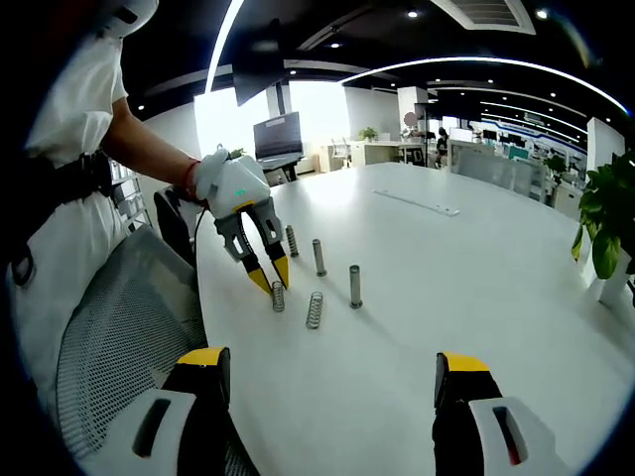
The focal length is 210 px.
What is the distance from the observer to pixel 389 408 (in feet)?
0.483

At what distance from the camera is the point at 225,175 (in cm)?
19.6

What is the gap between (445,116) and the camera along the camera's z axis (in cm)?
201.3

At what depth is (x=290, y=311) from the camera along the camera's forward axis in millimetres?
268

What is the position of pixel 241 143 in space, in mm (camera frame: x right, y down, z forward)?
(-1738, -2271, 3625)

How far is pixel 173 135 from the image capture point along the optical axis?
2779 mm

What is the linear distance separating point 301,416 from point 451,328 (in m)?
0.191

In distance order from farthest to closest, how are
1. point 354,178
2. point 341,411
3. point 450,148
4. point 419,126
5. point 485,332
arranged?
1. point 419,126
2. point 450,148
3. point 354,178
4. point 485,332
5. point 341,411

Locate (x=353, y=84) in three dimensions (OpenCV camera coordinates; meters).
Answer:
(0.709, -4.448, 4.172)

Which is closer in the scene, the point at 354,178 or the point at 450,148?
the point at 354,178

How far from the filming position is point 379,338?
21.7cm

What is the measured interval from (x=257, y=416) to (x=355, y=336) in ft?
0.455

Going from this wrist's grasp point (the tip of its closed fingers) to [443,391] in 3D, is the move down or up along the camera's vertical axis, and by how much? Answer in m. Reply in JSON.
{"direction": "down", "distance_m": 0.022}

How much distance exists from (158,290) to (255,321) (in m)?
0.188

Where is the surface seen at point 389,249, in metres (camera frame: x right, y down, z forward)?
(0.113, -0.009, 0.369)

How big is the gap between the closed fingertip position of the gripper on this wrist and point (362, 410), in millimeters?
87

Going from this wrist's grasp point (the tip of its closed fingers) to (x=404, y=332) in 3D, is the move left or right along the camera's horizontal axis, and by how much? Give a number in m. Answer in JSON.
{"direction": "right", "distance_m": 0.085}

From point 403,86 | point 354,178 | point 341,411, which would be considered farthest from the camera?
point 403,86

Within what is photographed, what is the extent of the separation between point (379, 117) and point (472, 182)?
17.837ft

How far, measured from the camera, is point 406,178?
0.816 metres

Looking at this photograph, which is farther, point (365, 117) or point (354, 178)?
point (365, 117)

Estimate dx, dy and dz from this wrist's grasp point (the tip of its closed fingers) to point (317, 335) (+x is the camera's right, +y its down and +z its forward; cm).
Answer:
(-1.4, 3.3, 10.6)

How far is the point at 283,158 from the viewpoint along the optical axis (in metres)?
1.019

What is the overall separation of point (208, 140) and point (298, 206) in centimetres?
402.4

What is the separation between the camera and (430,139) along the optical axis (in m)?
3.337

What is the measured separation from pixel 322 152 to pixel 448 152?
11.278ft
